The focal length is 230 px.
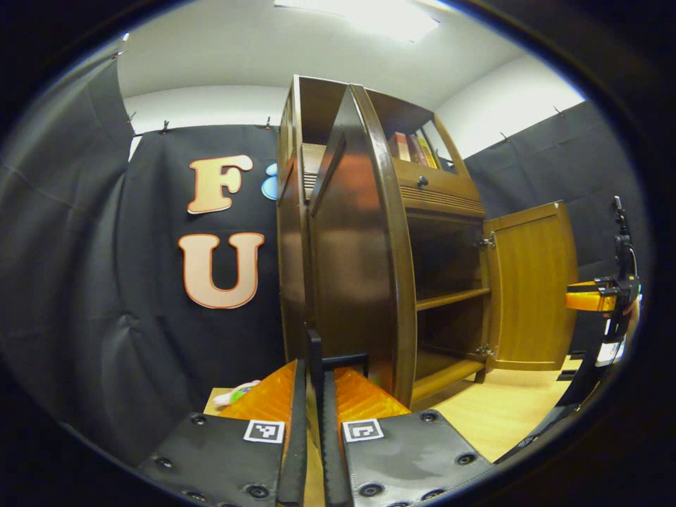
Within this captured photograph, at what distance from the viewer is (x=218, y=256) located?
0.730 meters

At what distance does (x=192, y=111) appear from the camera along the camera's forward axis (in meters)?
0.807

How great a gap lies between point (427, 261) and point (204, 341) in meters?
0.922

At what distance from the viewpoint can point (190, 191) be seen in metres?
0.714

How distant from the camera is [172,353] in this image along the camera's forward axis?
61.7 centimetres

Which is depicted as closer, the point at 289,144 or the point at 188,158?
the point at 289,144

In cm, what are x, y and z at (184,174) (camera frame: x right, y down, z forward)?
(-61.3, -37.8, 71.2)

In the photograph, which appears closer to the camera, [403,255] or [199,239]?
[403,255]

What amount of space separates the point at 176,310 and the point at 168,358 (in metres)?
0.226

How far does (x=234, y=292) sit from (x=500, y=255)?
0.887 metres

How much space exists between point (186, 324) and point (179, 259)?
0.284 m

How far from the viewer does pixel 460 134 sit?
57.92 inches

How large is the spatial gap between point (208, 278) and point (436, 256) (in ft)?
2.735

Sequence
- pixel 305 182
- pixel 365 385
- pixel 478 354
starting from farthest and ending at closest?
pixel 478 354
pixel 305 182
pixel 365 385

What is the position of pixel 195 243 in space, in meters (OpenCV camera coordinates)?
(-0.515, -0.042, 0.701)

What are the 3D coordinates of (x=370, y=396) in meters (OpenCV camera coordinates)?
(0.018, 0.074, 0.084)

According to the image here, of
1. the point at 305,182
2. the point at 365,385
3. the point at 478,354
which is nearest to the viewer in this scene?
the point at 365,385

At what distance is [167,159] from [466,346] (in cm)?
142.2

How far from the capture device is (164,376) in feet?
1.699

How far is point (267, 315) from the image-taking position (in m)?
0.776

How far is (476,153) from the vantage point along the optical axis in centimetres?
119.0

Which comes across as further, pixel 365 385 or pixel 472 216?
pixel 472 216

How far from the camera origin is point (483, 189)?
1124mm
